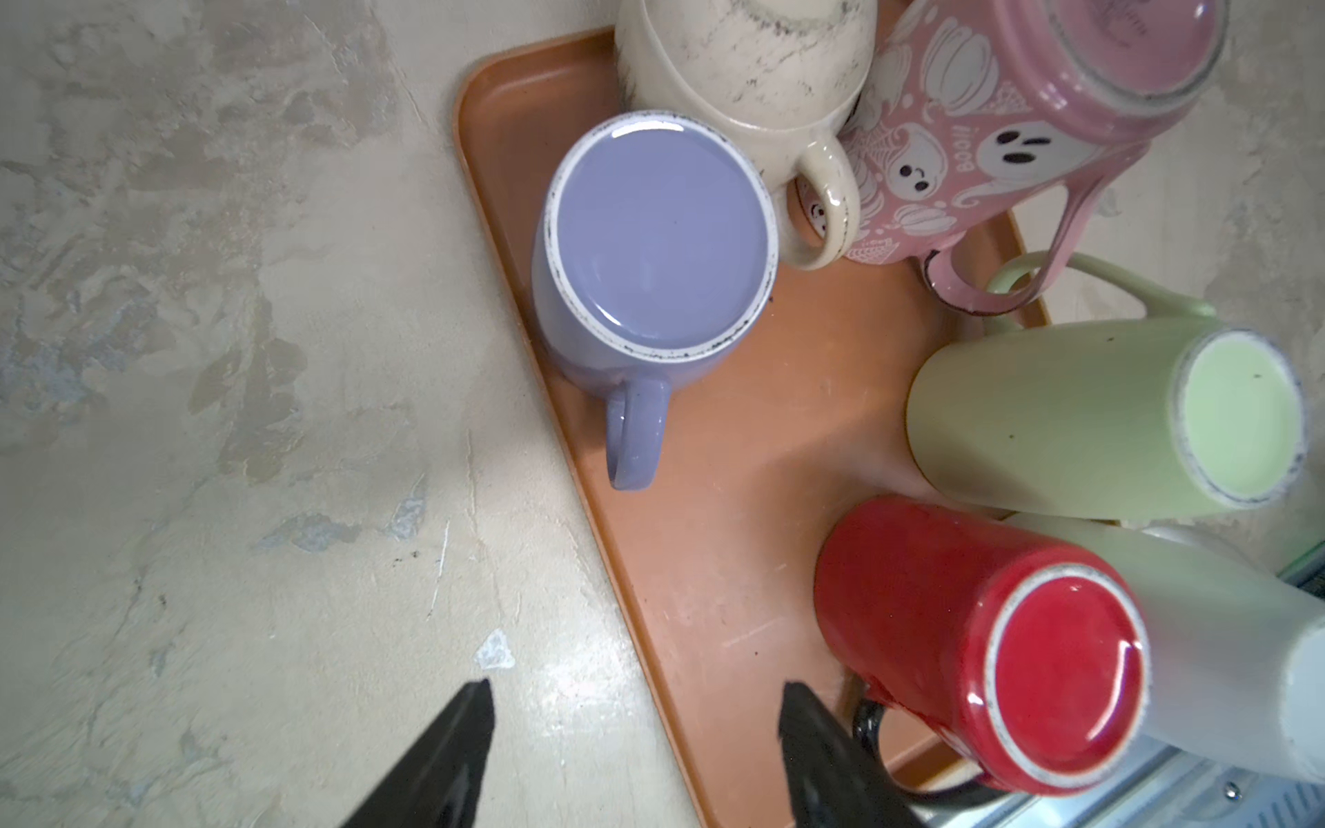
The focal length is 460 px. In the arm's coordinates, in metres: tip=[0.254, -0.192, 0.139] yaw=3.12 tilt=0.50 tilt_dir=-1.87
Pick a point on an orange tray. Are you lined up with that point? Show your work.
Orange tray: pixel (784, 444)
Spot straight below the gripper: (592, 526)
Offset right in the picture ≈ 0.098 m
Offset up in the picture ≈ 0.031 m
Picture right, in the arm's axes = (cos(yaw), sin(yaw)) = (cos(3.12), sin(3.12)) = (-1.000, 0.022)
Picture up, in the arm's axes = (-sin(yaw), cos(yaw)) = (-0.022, -1.000)
Move = offset right × picture right + offset up × picture up = 0.098 × (-1.000, 0.022) + 0.031 × (-0.022, -1.000) = (-0.099, -0.029) m
Target = tip + move = (0.254, -0.192) + (-0.099, -0.029) = (0.155, -0.221) m
Length of the move = √((-0.099)² + (-0.029)²) = 0.103 m
Lined up (within 0.02 m)? 0.103 ≥ 0.02, so no
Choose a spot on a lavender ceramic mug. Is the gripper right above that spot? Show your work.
Lavender ceramic mug: pixel (655, 245)
Spot straight below the gripper: (592, 526)
Offset right in the picture ≈ 0.015 m
Offset up in the picture ≈ 0.095 m
Picture right, in the arm's axes = (cos(yaw), sin(yaw)) = (cos(3.12), sin(3.12)) = (-1.000, 0.022)
Picture up, in the arm's axes = (-sin(yaw), cos(yaw)) = (-0.022, -1.000)
Move = offset right × picture right + offset up × picture up = 0.015 × (-1.000, 0.022) + 0.095 × (-0.022, -1.000) = (-0.017, -0.095) m
Target = tip + move = (0.254, -0.192) + (-0.017, -0.095) = (0.237, -0.287) m
Length of the move = √((-0.017)² + (-0.095)²) = 0.097 m
Lined up (within 0.02 m)? 0.097 ≥ 0.02, so no
